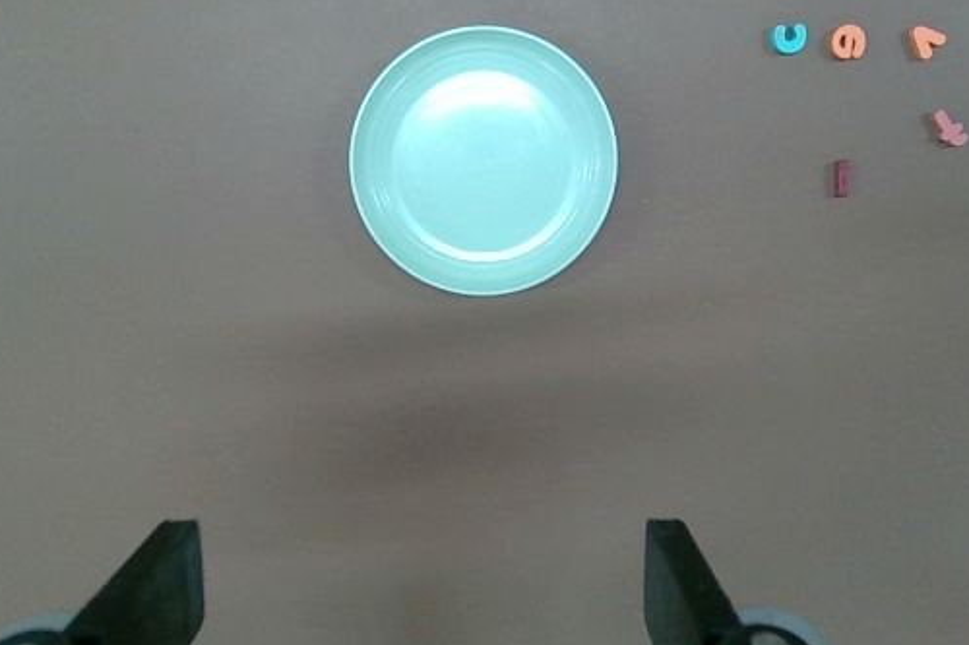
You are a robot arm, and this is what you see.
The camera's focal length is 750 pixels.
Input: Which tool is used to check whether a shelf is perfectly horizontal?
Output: A spirit level
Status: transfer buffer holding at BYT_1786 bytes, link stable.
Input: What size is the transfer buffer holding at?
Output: BYT_1786 bytes
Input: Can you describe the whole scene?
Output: A round, shiny plate sits near the top middle of a plain surface. Five small, colourful letter-like pieces are scattered at the upper right. Two dark gripper fingers reach in from the bottom corners, and the space between them is empty.
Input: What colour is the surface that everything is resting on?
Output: The surface is a brownish grey.
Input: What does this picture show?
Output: It shows a round plate and a few small letter-shaped pieces on a flat surface, with two dark gripper fingers at the bottom.
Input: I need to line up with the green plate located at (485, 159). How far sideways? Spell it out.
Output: Right by two centimetres
